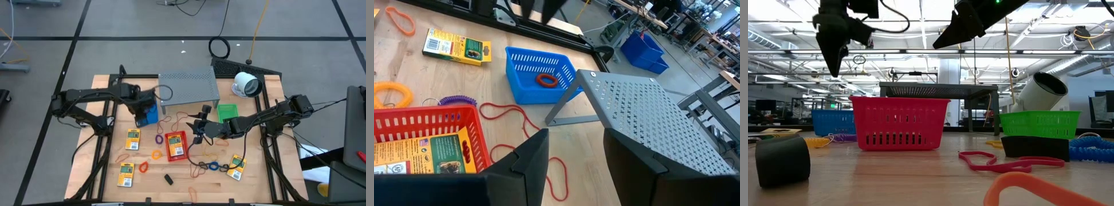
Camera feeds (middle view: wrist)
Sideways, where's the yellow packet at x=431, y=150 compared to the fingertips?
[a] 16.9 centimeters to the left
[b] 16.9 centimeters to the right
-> a
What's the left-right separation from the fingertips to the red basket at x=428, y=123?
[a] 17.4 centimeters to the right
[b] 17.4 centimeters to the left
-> b
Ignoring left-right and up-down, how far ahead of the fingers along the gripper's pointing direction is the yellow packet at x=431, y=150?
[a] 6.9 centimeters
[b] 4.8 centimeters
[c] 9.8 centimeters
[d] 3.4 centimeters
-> c
